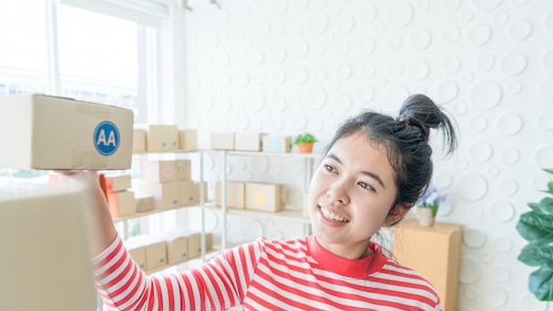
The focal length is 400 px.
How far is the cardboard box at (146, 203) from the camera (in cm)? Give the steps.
Endpoints: (135, 204), (154, 204)
Physical size ≈ 12.9 cm
Apparent size = 154 − 135 = 19 px
Depth = focal length × physical size ÷ apparent size = 400 × 12.9 ÷ 19 = 271.6 cm
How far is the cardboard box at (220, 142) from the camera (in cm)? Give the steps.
Endpoints: (210, 141), (234, 141)
Physical size ≈ 17.5 cm
Apparent size = 234 − 210 = 24 px
Depth = focal length × physical size ÷ apparent size = 400 × 17.5 ÷ 24 = 291.7 cm
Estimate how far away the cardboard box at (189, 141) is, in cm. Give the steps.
Endpoints: (188, 128), (188, 150)
Physical size ≈ 15.7 cm
Apparent size = 150 − 128 = 22 px
Depth = focal length × physical size ÷ apparent size = 400 × 15.7 ÷ 22 = 285.5 cm
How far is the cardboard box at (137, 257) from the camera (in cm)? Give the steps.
Endpoints: (142, 245), (143, 270)
Physical size ≈ 16.6 cm
Apparent size = √((143 − 142)² + (270 − 245)²) = 25 px
Depth = focal length × physical size ÷ apparent size = 400 × 16.6 ÷ 25 = 265.6 cm
